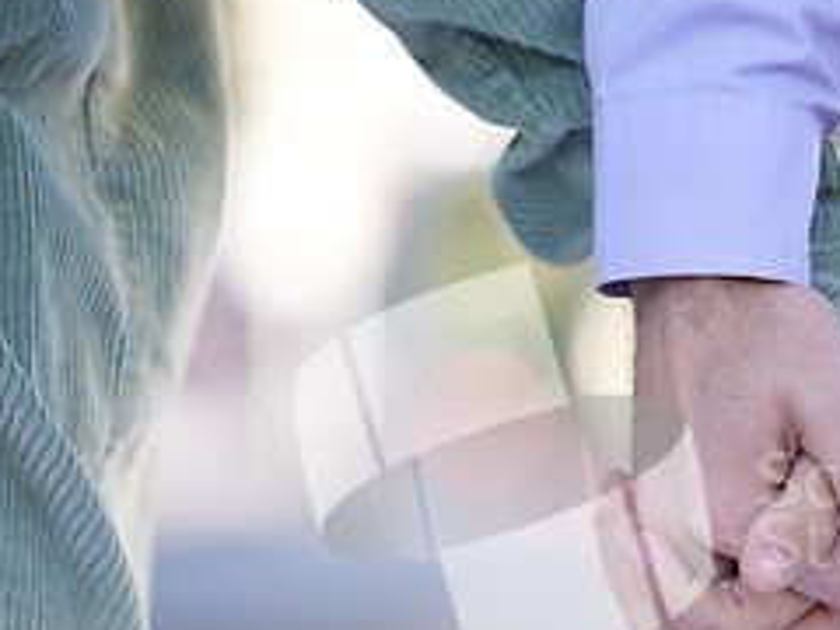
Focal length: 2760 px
the depth at the shirt cuff?
1: 66cm 2: 255cm 3: 130cm
3: 130cm
Looking at the shirt cuff, how wide is it?
1: 6cm 2: 10cm
2: 10cm
